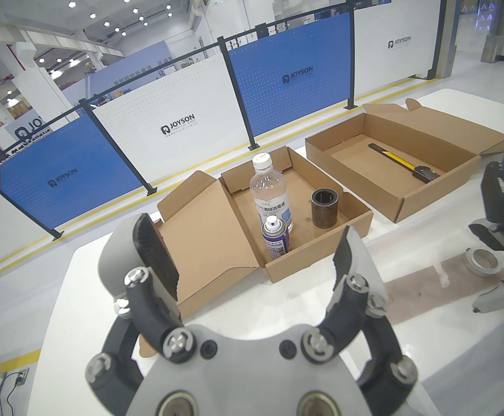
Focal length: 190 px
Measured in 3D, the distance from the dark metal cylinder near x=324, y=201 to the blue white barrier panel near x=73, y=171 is 110 inches.
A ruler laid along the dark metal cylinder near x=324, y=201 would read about 3 inches.
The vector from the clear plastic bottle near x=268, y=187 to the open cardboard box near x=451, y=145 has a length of 17 inches.
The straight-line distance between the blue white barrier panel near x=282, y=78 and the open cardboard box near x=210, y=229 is 93 inches.
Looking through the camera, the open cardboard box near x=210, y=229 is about 16 inches away.
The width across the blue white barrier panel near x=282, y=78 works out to 36 inches.
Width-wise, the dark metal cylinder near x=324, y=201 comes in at 2 inches.
